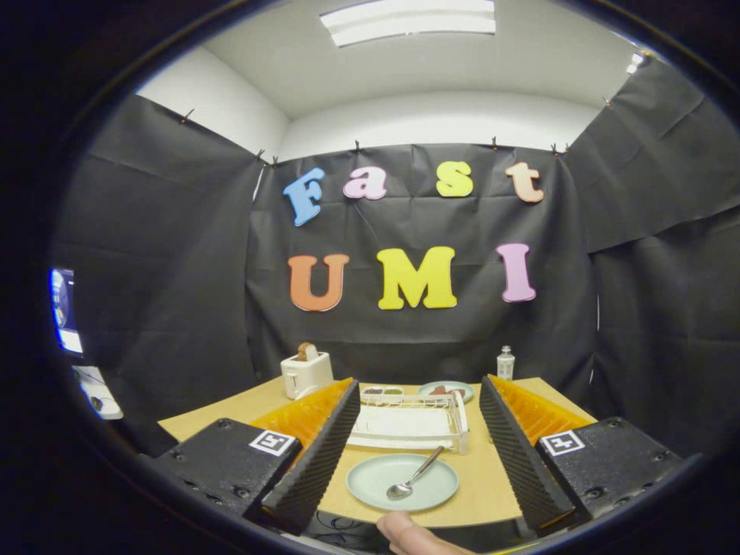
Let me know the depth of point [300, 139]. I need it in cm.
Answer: 166.7
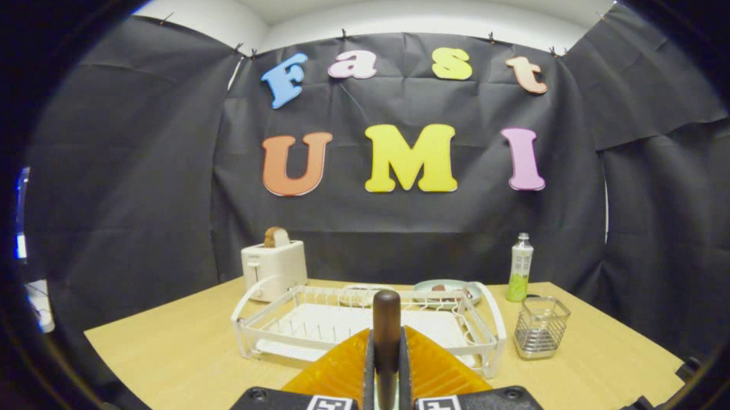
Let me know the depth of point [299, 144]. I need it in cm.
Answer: 99.0
